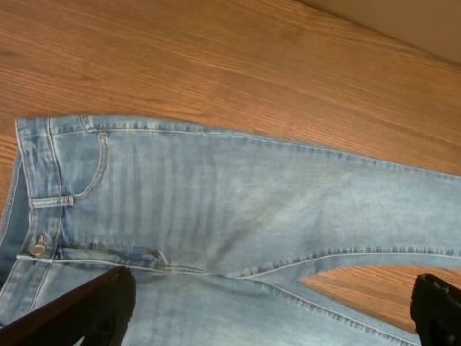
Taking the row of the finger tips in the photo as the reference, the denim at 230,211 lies above it.
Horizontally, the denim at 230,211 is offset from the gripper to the left.
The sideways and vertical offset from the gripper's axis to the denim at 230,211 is 7 centimeters to the left and 19 centimeters down.
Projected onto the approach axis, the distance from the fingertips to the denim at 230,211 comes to 33 centimeters.
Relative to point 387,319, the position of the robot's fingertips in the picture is higher.
